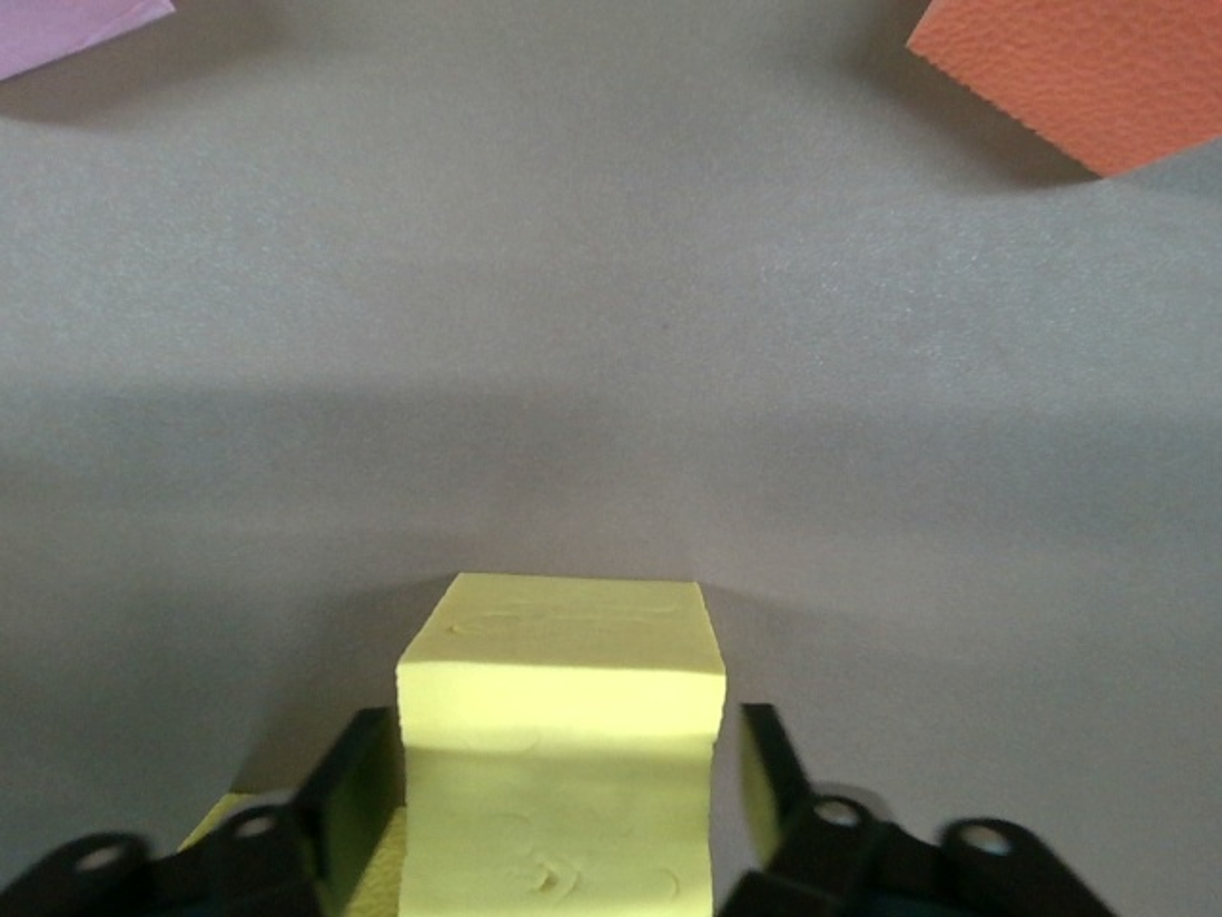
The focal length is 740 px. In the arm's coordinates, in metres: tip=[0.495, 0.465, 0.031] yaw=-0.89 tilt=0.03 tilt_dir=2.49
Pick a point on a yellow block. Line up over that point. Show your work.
Yellow block: pixel (562, 702)
Spot straight below the gripper: (567, 730)
Offset right in the image ≈ 0.002 m
Offset up in the image ≈ 0.022 m
Image right, in the arm's axes = (cos(yaw), sin(yaw)) = (cos(-0.89), sin(-0.89)) = (0.629, -0.777)
Image up, in the arm's axes = (-sin(yaw), cos(yaw)) = (0.777, 0.629)
Move = offset right * image right + offset up * image up = 0.002 * (0.629, -0.777) + 0.022 * (0.777, 0.629) = (0.018, 0.012) m
New position = tip + move = (0.495, 0.465) + (0.018, 0.012) = (0.513, 0.477) m
Distance to move = sqrt(0.018^2 + 0.012^2) = 0.022 m
Lined up already (within 0.02 m)? 0.022 >= 0.02, so no
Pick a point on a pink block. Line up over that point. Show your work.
Pink block: pixel (41, 46)
Spot straight below the gripper: (567, 730)
Offset right in the image ≈ -0.121 m
Offset up in the image ≈ 0.156 m
Image right, in the arm's axes = (cos(yaw), sin(yaw)) = (cos(-0.89), sin(-0.89)) = (0.629, -0.777)
Image up, in the arm's axes = (-sin(yaw), cos(yaw)) = (0.777, 0.629)
Move = offset right * image right + offset up * image up = -0.121 * (0.629, -0.777) + 0.156 * (0.777, 0.629) = (0.045, 0.192) m
New position = tip + move = (0.495, 0.465) + (0.045, 0.192) = (0.540, 0.657) m
Distance to move = sqrt(0.045^2 + 0.192^2) = 0.197 m
Lined up already (within 0.02 m)? 0.197 >= 0.02, so no
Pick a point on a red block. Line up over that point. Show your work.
Red block: pixel (1114, 81)
Spot straight below the gripper: (567, 730)
Offset right in the image ≈ 0.111 m
Offset up in the image ≈ 0.134 m
Image right, in the arm's axes = (cos(yaw), sin(yaw)) = (cos(-0.89), sin(-0.89)) = (0.629, -0.777)
Image up, in the arm's axes = (-sin(yaw), cos(yaw)) = (0.777, 0.629)
Move = offset right * image right + offset up * image up = 0.111 * (0.629, -0.777) + 0.134 * (0.777, 0.629) = (0.174, -0.002) m
New position = tip + move = (0.495, 0.465) + (0.174, -0.002) = (0.669, 0.463) m
Distance to move = sqrt(0.174^2 + (-0.002)^2) = 0.174 m
Lined up already (within 0.02 m)? 0.174 >= 0.02, so no
